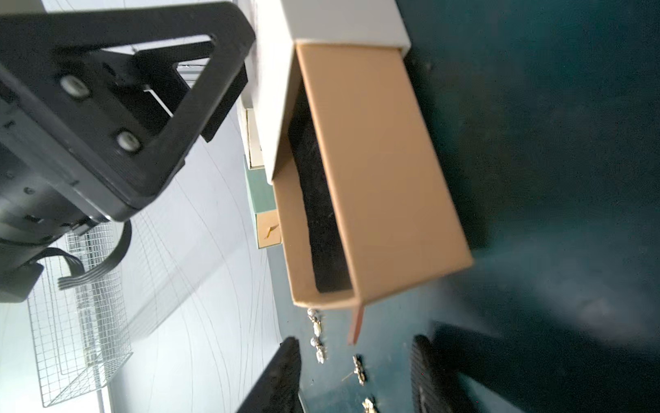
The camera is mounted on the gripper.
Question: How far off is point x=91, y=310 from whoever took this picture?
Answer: 74.2 centimetres

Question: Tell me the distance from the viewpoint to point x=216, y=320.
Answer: 83.0 centimetres

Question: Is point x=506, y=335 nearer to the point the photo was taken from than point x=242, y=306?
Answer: Yes

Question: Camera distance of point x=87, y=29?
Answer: 9.7 centimetres

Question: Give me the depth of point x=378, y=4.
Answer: 7.6 centimetres

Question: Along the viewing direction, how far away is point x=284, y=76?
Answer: 8.0 centimetres

